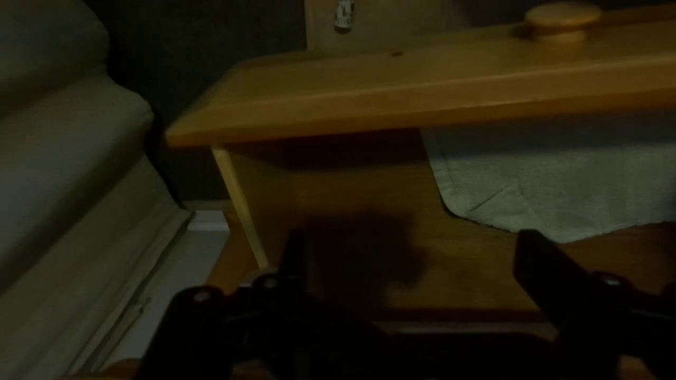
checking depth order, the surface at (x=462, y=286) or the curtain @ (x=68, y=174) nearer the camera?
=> the surface at (x=462, y=286)
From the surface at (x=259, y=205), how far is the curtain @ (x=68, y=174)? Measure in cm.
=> 69.1 centimeters
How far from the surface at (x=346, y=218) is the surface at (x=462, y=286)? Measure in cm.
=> 17.6 centimeters
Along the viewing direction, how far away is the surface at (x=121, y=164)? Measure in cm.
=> 100.3 centimeters
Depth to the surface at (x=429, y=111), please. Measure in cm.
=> 23.2 centimeters
